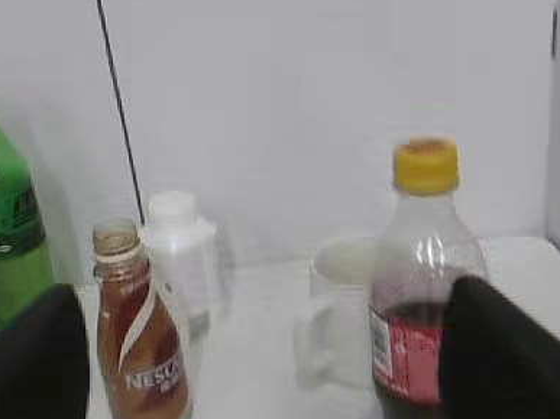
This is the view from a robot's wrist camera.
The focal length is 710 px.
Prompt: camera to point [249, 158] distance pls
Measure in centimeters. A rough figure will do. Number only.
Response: 67

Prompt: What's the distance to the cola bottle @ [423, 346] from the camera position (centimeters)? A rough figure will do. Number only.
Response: 36

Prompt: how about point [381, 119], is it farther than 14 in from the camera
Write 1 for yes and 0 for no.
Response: 1

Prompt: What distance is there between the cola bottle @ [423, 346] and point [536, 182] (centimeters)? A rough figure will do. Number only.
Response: 41

